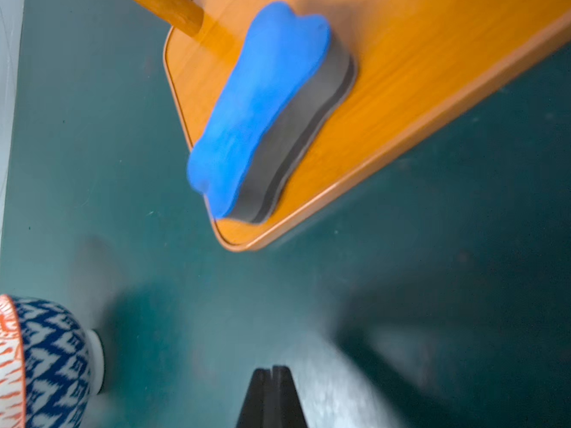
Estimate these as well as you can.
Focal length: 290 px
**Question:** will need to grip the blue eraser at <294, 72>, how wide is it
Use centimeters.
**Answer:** 3.8 cm

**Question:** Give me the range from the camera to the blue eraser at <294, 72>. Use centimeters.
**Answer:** 9.2 cm

